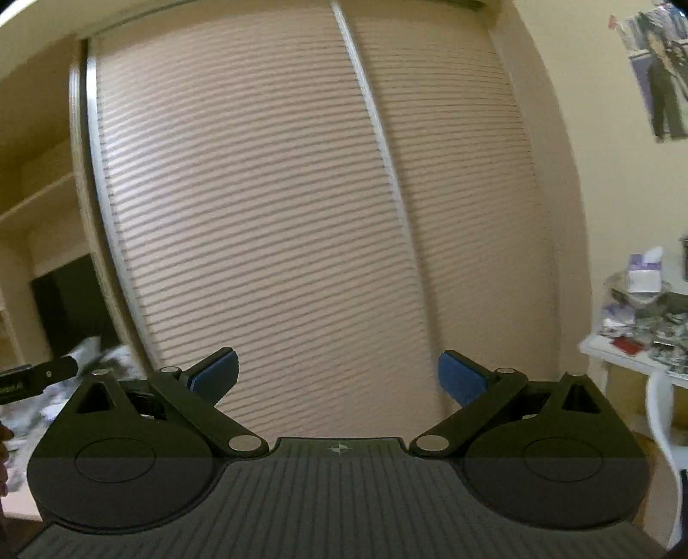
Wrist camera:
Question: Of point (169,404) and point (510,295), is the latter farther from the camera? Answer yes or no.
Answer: yes

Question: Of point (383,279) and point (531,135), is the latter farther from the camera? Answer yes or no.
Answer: yes

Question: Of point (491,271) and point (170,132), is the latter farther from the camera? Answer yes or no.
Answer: no

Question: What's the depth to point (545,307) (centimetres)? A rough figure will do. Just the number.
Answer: 111

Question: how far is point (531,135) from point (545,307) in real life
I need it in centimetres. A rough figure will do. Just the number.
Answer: 69

